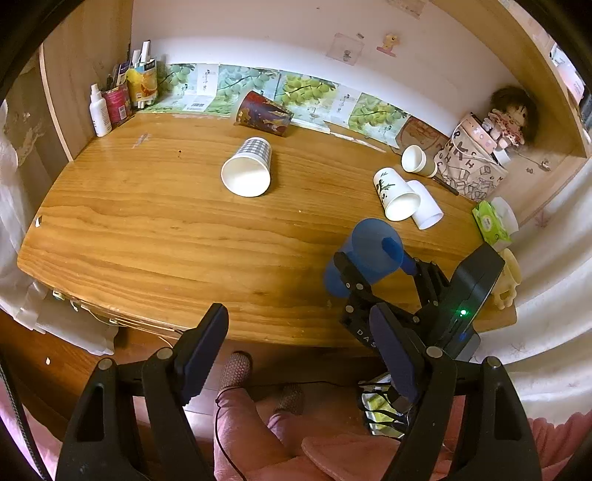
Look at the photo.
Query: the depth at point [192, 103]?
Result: 440 mm
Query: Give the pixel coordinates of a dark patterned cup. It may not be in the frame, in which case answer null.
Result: [265, 115]
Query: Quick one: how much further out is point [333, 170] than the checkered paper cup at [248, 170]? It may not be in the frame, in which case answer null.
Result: 119 mm
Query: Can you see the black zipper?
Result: no
